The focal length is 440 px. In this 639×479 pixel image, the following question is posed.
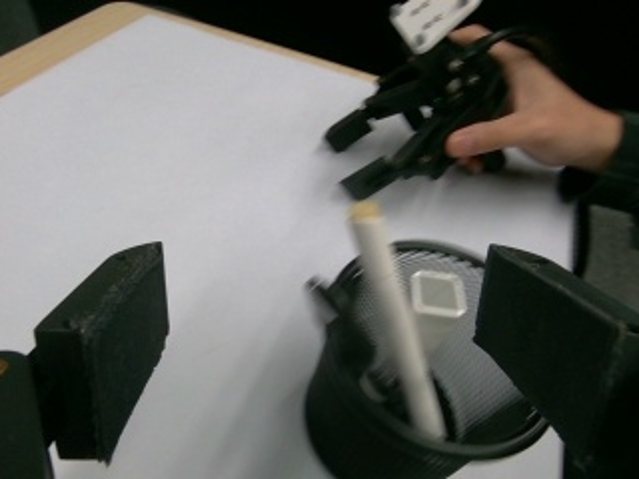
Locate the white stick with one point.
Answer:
[392,308]

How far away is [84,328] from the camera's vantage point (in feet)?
0.202

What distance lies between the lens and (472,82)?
30.5 cm

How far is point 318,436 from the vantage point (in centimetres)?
21.7

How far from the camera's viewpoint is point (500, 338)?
9.4 centimetres

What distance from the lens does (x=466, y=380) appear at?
0.227m

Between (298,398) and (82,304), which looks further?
(298,398)

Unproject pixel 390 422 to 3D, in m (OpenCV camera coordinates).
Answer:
(0.023, 0.060, 0.144)

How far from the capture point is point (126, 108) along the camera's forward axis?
15.42 inches

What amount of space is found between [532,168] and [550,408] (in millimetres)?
374

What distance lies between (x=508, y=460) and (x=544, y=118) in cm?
22.3

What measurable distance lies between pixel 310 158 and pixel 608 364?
327mm

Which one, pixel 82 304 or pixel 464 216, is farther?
pixel 464 216

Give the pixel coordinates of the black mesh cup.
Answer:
(360, 426)

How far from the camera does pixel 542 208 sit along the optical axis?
373mm

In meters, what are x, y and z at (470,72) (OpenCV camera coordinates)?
(0.102, -0.113, 0.302)

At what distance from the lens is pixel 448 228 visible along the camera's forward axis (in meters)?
0.345

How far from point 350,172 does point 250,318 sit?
163 mm

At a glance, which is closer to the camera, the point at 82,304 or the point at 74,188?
the point at 82,304
